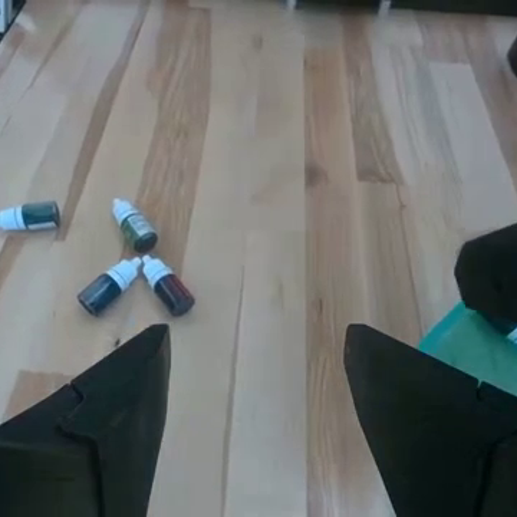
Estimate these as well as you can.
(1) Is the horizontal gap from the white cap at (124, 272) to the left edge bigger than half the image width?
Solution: no
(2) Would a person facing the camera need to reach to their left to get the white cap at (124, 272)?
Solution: no
